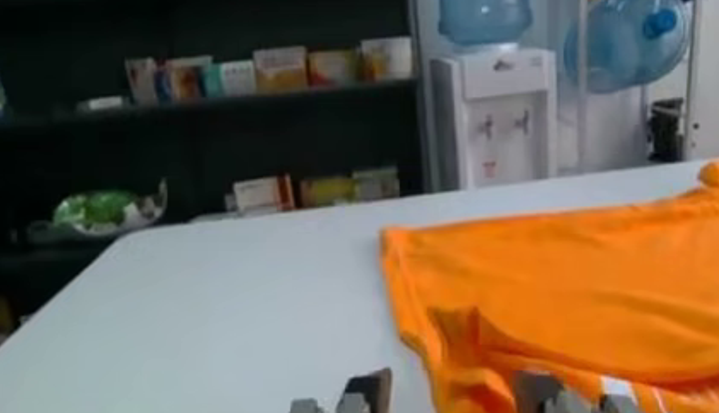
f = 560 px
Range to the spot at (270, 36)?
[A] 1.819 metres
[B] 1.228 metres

A

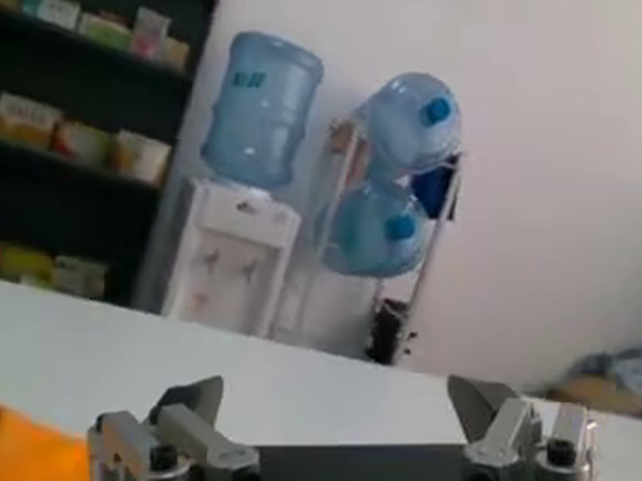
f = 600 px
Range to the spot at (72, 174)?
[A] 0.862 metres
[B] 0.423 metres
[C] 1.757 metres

C

